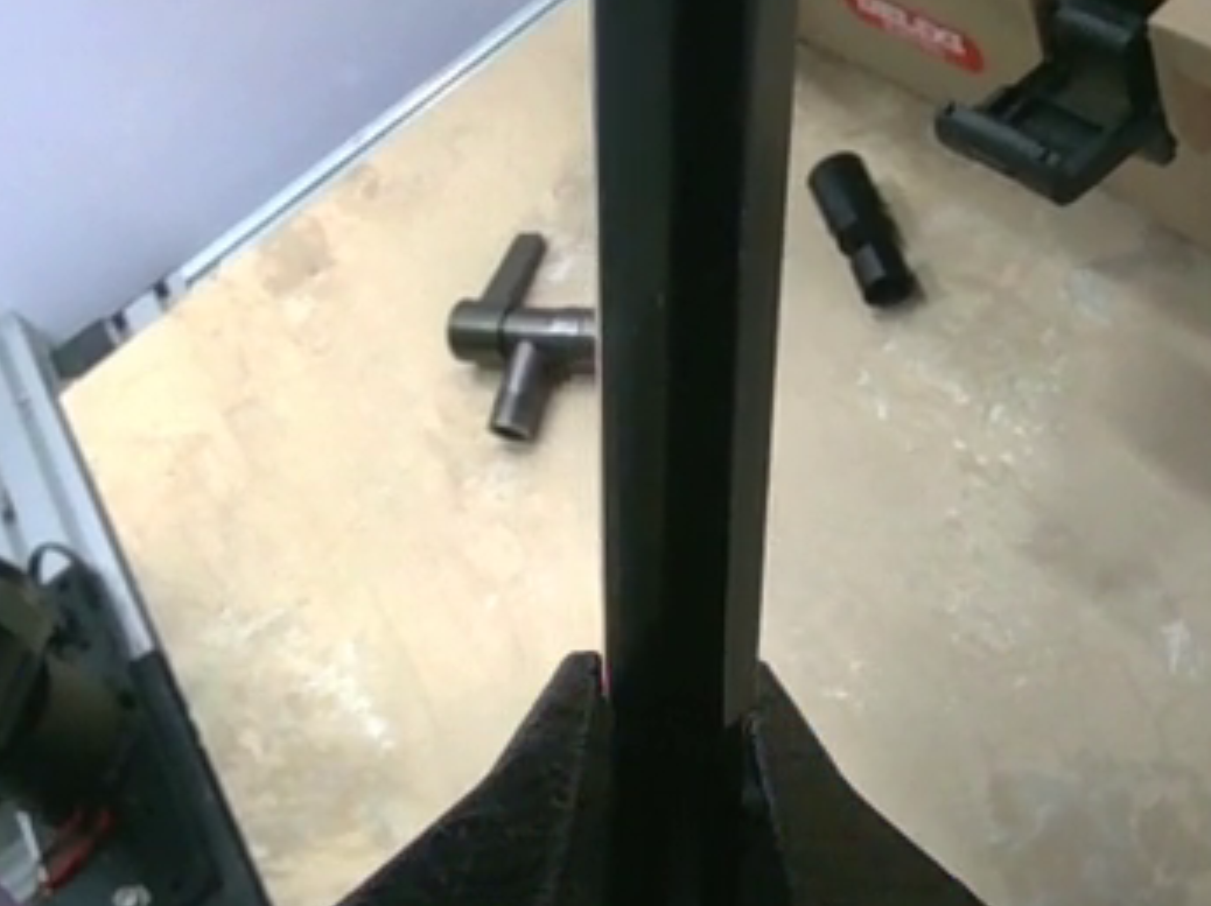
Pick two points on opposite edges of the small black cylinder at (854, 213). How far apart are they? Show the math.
Physical span: about 7.3 cm
Edges: (827, 159), (899, 303)
Apparent span = sqrt((899 - 827)^2 + (303 - 159)^2) = 161 px
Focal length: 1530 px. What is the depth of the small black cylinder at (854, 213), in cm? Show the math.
Distance from the camera = focal length * physical span / apparent span = 1530 * 7.3 / 161 = 69.4 cm
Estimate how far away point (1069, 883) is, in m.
0.52
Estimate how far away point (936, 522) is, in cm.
59.9
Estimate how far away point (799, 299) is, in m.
0.67
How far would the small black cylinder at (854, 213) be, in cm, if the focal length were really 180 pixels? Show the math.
Distance from the camera = focal length * physical span / apparent span = 180 * 7.3 / 161 = 8.2 cm
